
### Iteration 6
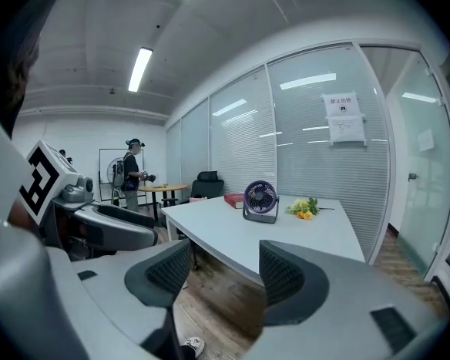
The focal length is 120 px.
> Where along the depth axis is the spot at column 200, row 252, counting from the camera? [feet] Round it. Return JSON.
{"answer_ft": 4}
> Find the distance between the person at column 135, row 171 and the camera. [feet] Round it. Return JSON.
{"answer_ft": 4}
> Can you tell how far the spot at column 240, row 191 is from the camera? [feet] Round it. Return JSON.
{"answer_ft": 5}

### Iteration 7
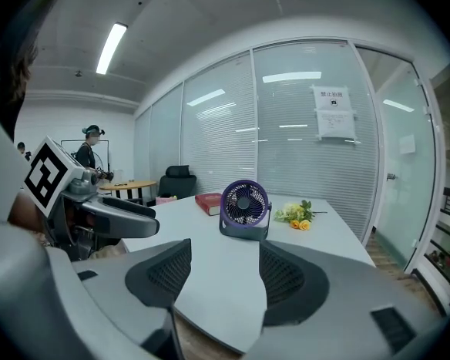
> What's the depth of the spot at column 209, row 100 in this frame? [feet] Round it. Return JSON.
{"answer_ft": 4}

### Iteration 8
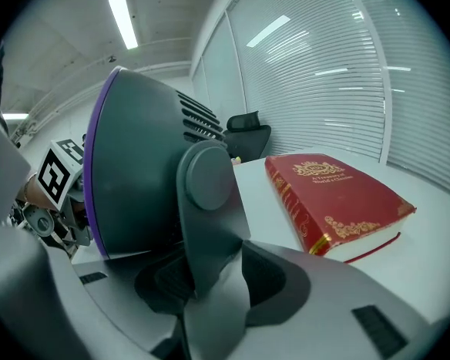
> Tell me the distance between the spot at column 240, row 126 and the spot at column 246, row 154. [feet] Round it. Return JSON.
{"answer_ft": 1}
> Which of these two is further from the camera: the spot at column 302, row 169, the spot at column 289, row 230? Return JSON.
{"answer": "spot at column 302, row 169"}
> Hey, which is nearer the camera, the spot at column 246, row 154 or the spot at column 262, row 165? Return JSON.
{"answer": "spot at column 262, row 165"}
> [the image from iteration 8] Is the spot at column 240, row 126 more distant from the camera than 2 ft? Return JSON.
{"answer": true}
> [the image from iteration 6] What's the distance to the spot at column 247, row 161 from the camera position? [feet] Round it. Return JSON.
{"answer_ft": 5}
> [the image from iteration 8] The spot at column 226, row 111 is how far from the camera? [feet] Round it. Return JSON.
{"answer_ft": 5}
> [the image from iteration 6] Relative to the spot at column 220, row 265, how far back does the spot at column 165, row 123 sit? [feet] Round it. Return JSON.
{"answer_ft": 8}
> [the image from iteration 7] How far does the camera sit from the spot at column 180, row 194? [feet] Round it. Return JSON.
{"answer_ft": 4}
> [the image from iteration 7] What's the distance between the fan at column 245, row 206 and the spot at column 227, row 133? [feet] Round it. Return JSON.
{"answer_ft": 3}
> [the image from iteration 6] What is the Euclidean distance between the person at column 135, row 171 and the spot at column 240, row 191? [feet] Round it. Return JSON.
{"answer_ft": 5}
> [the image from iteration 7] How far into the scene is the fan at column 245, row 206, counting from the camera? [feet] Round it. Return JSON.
{"answer_ft": 1}
